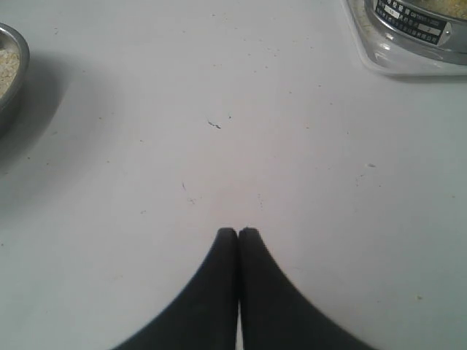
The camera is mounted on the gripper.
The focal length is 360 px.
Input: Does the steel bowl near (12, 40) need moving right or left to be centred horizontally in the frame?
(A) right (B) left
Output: (A) right
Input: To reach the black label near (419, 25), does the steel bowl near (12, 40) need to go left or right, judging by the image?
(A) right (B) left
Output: (A) right
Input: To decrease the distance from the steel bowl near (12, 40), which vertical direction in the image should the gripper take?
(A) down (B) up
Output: (B) up
